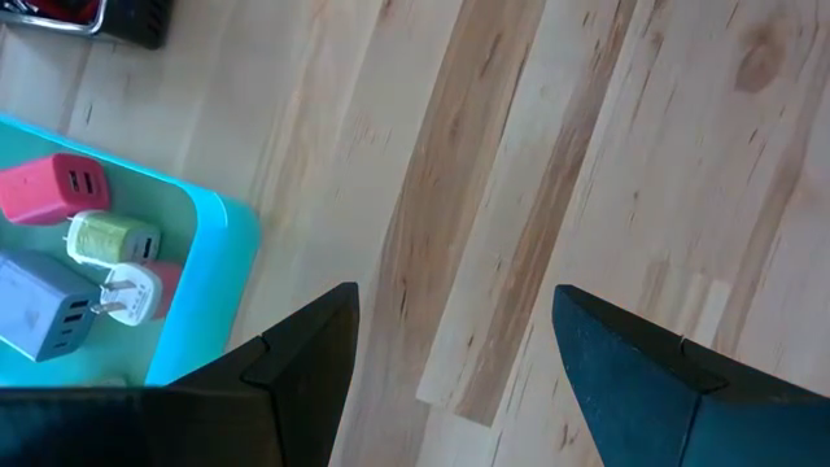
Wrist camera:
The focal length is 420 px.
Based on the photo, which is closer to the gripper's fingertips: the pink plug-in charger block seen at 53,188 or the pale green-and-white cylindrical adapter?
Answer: pale green-and-white cylindrical adapter
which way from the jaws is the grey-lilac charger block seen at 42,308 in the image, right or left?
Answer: left
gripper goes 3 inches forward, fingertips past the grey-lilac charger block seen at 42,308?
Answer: Nope
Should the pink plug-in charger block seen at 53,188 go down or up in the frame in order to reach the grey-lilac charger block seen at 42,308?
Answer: down
